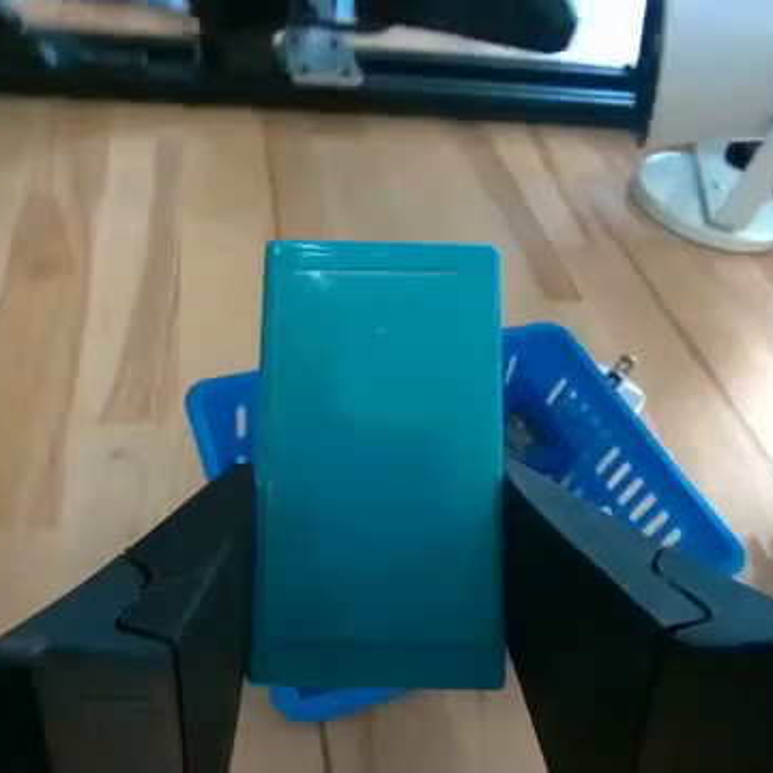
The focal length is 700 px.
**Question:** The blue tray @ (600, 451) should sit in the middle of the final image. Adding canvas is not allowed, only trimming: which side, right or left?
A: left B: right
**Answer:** A: left

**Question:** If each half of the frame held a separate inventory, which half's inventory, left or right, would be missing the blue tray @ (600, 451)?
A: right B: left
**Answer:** B: left

